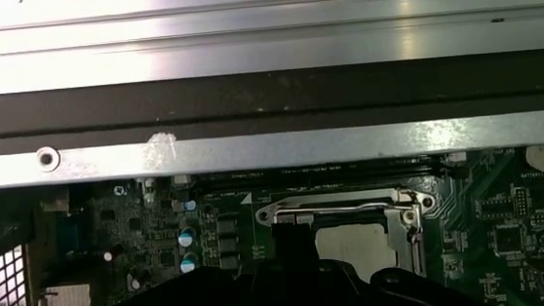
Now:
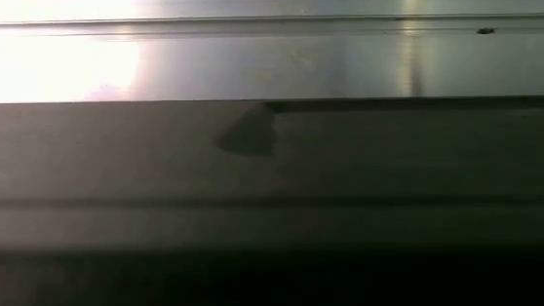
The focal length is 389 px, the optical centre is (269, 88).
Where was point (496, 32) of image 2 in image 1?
[504, 21]
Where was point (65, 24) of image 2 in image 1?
[177, 38]
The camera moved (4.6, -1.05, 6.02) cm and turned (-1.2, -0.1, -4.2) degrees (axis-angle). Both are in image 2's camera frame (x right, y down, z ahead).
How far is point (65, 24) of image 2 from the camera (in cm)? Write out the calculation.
Match in image 1: (177, 38)
Lens distortion: small
Corrected for the turn = (177, 38) rotated by (1.2, 0.1, 4.2) degrees = (182, 23)
Shift in x = 182 − 65 = 117 px
Pixels from centre = 182 − 269 = -87 px
Depth = (focal length × move right − pixels from centre × move ahead) / shift = (389 × 4.6 − (-87) × 6.02) / 117 = (1789.4 − (-523.74)) / 117 = 2313.14 / 117 = 19.8 cm
